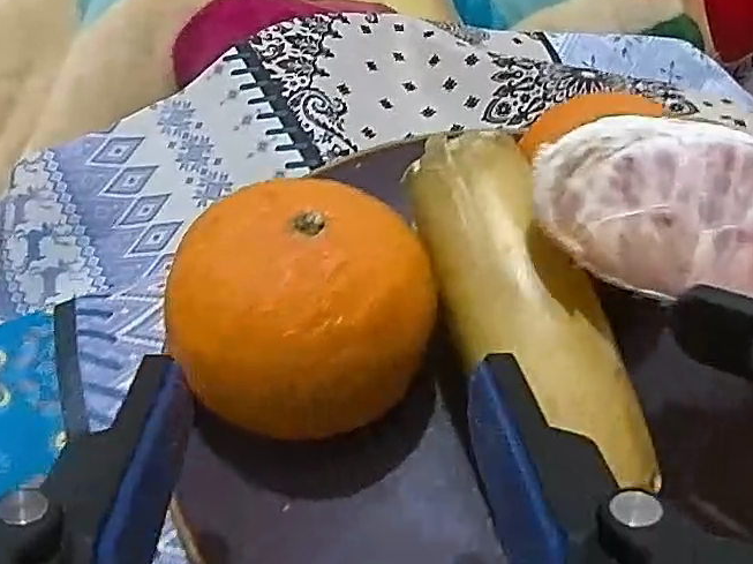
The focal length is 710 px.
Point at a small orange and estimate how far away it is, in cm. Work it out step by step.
Position in the image: (301, 300)
Endpoints: (172, 266), (425, 350)
Apparent span = √((425 - 172)² + (350 - 266)²) = 267 px
Physical span ≈ 6.1 cm
Depth = focal length × physical span / apparent span = 710 × 6.1 / 267 = 16.2 cm
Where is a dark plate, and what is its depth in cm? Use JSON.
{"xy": [352, 555], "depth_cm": 15.3}
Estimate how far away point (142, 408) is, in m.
0.101
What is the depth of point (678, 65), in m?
0.463
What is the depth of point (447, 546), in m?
0.155
